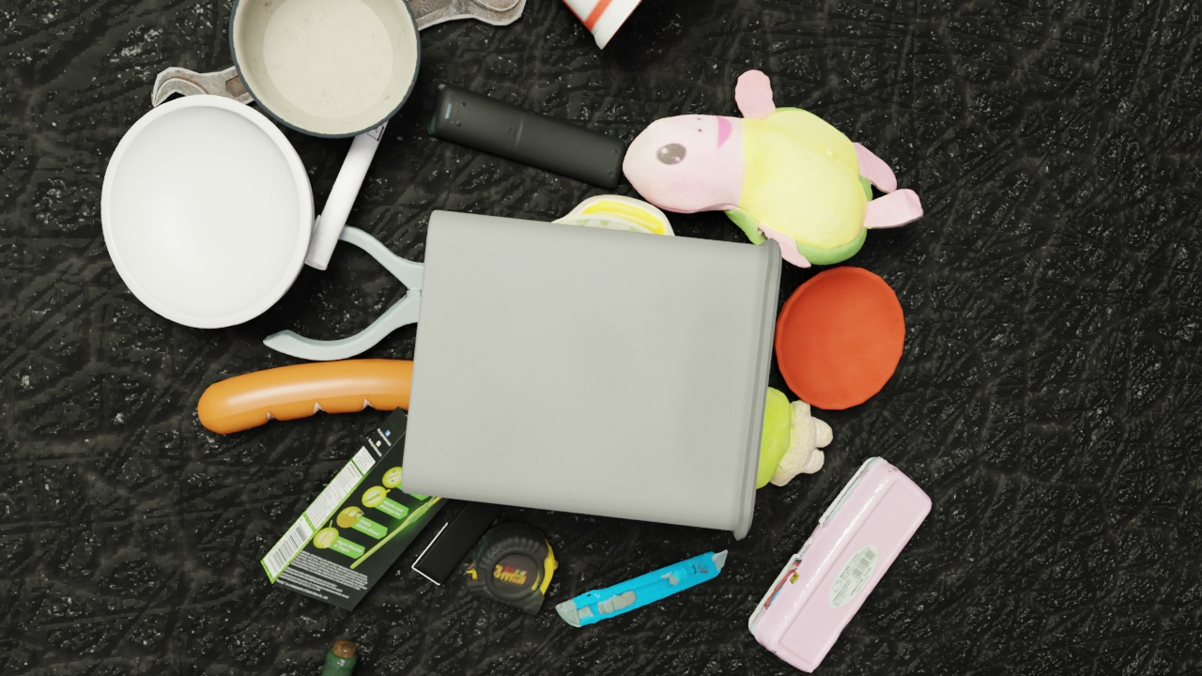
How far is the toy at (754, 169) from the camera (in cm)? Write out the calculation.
Edges: (656, 120), (847, 260)
Actual span across the line of sight ≈ 18.4 cm
Apparent span = √((847 - 656)² + (260 - 120)²) = 237 px
Focal length ≈ 860 px
Depth = focal length × actual span / apparent span = 860 × 18.4 / 237 = 66.8 cm
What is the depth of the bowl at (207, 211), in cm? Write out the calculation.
Edges: (206, 95), (206, 328)
Actual span across the line of sight ≈ 15.6 cm
Apparent span = 328 - 95 = 233 px
Depth = focal length × actual span / apparent span = 860 × 15.6 / 233 = 57.6 cm
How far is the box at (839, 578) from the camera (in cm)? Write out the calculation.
Edges: (904, 473), (774, 654)
Actual span across the line of sight ≈ 20.3 cm
Apparent span = √((904 - 774)² + (654 - 473)²) = 223 px
Depth = focal length × actual span / apparent span = 860 × 20.3 / 223 = 78.3 cm
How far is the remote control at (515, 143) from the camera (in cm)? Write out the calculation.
Edges: (434, 108), (622, 165)
Actual span across the line of sight ≈ 14.8 cm
Apparent span = √((622 - 434)² + (165 - 108)²) = 196 px
Depth = focal length × actual span / apparent span = 860 × 14.8 / 196 = 64.9 cm
